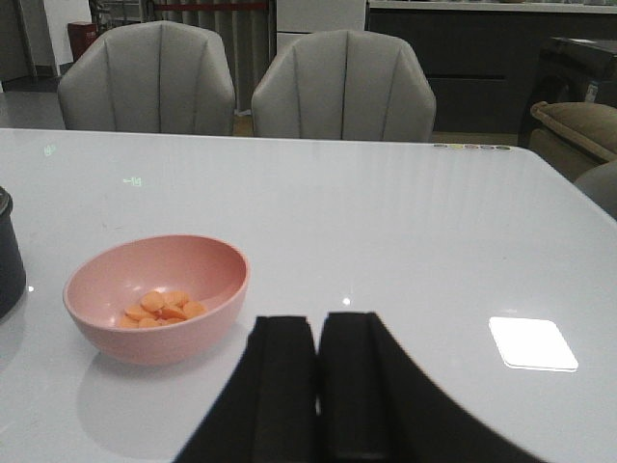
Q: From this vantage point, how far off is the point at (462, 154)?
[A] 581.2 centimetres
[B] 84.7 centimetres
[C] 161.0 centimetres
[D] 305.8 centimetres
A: B
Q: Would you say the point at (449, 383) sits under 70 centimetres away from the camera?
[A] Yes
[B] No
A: A
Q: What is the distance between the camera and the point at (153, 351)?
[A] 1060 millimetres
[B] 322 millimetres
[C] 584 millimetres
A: B
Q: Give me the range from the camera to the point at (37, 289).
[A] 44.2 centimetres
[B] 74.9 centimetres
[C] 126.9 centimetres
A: A
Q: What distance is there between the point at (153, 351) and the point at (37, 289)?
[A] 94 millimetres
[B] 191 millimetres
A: B
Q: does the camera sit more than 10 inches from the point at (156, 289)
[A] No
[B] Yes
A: B
